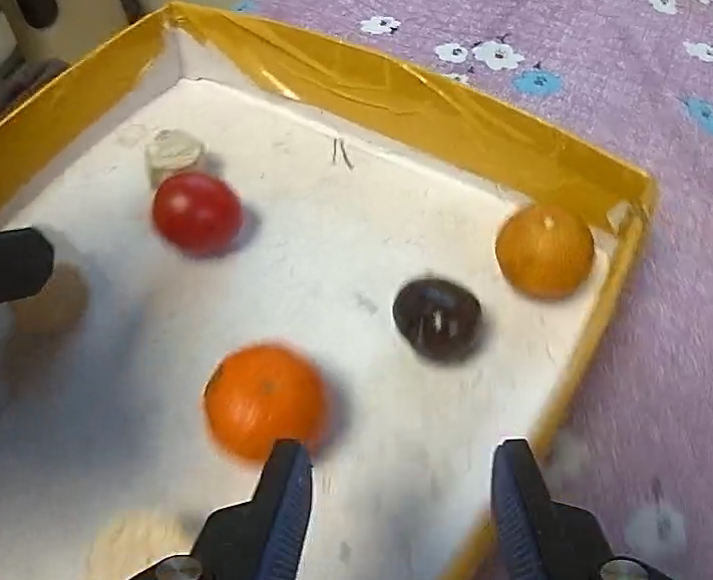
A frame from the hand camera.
0.31 metres — is the spot at pixel (38, 454) closer than that to the camera?
Yep
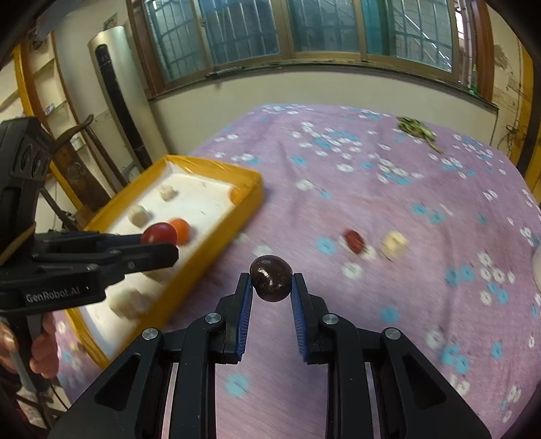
3.4 metres — is the spot at pixel (193, 108) closer than that to the camera?
Yep
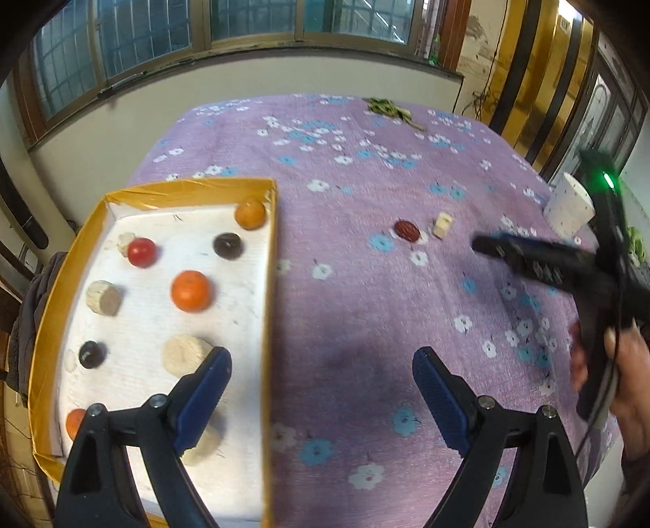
0.09 metres — is the spot at pixel (121, 353) closer than that to the camera?
Nope
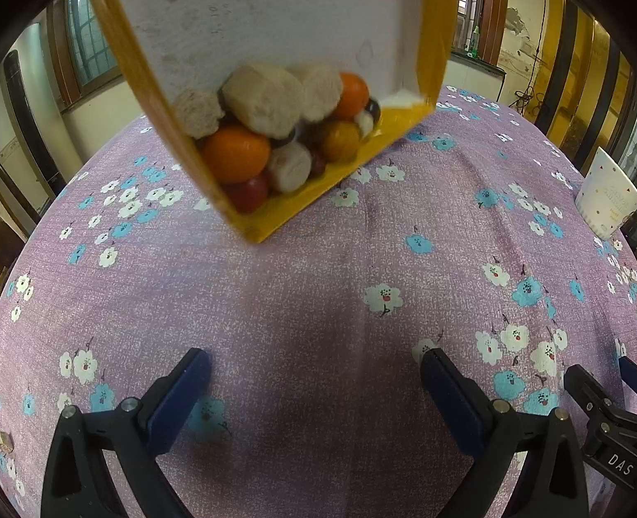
0.1 metres — is the spot at pixel (392, 154) closer than that to the camera?
Nope
